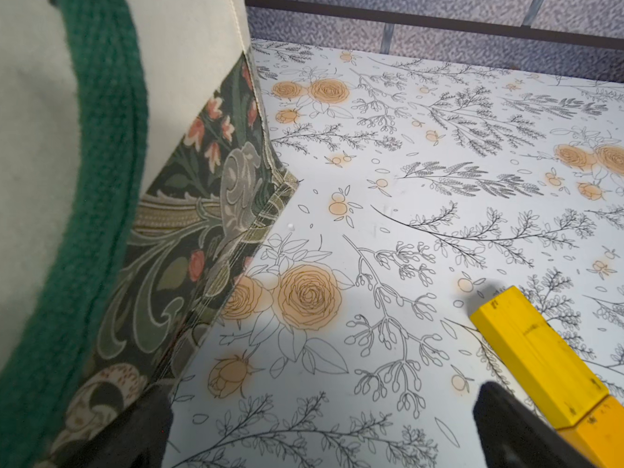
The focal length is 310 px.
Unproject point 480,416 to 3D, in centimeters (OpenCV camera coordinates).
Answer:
(5.0, 5.0, 9.4)

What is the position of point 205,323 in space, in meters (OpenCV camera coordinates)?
(-0.057, 0.045, 0.173)

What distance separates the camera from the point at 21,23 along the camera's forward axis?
2.38 inches

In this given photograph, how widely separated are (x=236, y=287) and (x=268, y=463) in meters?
0.083

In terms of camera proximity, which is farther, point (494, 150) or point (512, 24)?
point (512, 24)

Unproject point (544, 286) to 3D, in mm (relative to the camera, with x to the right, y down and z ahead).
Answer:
(146, 30, 195)

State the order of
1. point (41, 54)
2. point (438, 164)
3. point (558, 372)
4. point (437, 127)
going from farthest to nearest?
1. point (437, 127)
2. point (438, 164)
3. point (558, 372)
4. point (41, 54)

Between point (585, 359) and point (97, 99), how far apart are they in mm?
241

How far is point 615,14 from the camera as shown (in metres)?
0.320

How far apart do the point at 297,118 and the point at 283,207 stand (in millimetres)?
98

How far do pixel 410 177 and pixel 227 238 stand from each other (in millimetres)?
149

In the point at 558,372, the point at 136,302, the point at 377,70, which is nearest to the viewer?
the point at 136,302

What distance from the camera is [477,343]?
0.175 metres

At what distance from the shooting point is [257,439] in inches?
5.84

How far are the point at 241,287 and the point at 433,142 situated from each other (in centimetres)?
19.6

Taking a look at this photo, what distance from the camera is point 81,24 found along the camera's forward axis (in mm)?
68

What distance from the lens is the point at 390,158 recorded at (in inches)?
10.01

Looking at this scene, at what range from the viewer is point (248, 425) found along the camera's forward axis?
15.1 cm

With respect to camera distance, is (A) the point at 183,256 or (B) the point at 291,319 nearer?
(A) the point at 183,256

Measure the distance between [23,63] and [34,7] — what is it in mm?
11

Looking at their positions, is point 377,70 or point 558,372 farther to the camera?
point 377,70

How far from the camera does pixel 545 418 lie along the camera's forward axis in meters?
0.155

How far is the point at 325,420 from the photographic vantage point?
15.3 cm
